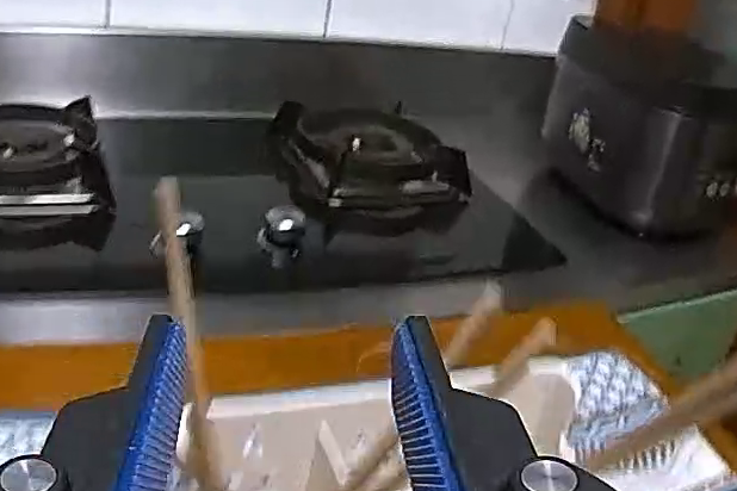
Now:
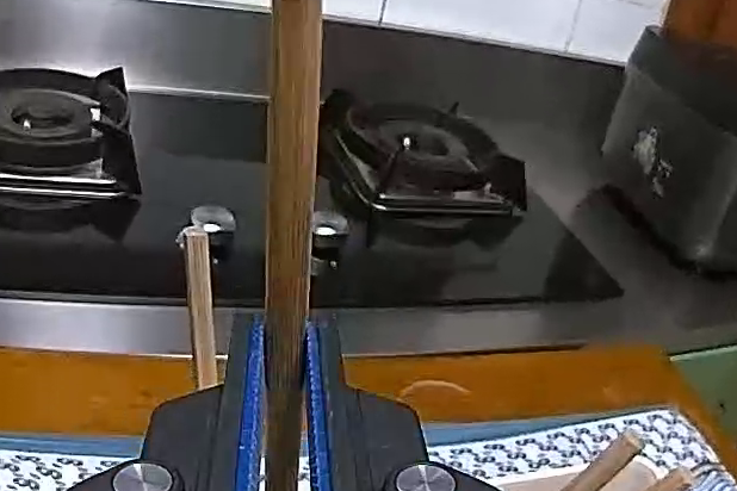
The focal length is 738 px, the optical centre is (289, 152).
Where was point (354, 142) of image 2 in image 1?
[307, 146]
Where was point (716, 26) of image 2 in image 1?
[645, 10]
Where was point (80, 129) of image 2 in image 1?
[57, 153]
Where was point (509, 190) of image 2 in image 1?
[454, 177]
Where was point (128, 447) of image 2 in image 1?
hidden
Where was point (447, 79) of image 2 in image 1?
[392, 83]
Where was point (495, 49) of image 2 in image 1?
[434, 52]
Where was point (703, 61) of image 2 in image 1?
[631, 44]
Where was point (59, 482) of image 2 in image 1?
hidden
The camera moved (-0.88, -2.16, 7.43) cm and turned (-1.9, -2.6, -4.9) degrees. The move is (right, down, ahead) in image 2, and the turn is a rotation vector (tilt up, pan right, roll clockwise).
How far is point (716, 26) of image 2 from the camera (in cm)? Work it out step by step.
Match in image 1: (645, 10)
Lens distortion: too large to triangulate
Estimated depth ≈ 105.6 cm
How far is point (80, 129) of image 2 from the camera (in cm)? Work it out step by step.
Match in image 1: (57, 153)
Lens distortion: too large to triangulate
Estimated depth ≈ 71.1 cm
